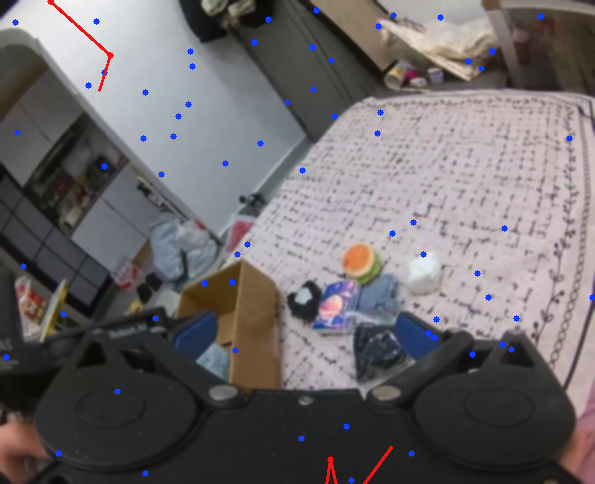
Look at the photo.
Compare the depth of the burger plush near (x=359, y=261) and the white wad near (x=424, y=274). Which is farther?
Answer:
burger plush
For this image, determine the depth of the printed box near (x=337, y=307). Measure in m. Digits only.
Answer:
0.343
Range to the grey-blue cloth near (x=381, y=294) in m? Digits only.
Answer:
0.317
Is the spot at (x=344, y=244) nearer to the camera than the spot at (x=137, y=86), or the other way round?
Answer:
spot at (x=344, y=244)
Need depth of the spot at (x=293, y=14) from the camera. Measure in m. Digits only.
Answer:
0.999
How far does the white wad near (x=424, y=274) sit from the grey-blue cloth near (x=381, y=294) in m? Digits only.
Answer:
0.058
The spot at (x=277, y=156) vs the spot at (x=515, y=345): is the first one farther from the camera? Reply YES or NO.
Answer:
YES
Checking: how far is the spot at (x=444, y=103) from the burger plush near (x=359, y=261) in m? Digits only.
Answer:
0.445
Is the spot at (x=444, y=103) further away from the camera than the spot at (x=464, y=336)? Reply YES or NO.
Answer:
YES
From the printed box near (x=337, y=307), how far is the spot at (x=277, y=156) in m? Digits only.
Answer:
1.522
